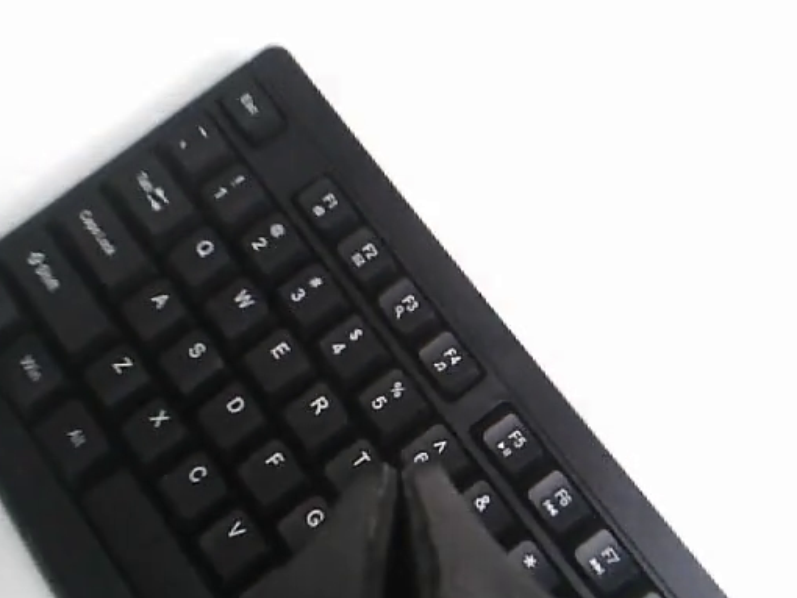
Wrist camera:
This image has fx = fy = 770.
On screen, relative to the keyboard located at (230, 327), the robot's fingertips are lower.
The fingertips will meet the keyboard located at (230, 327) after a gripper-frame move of 45 mm to the left, 1 mm up and 107 mm forward.
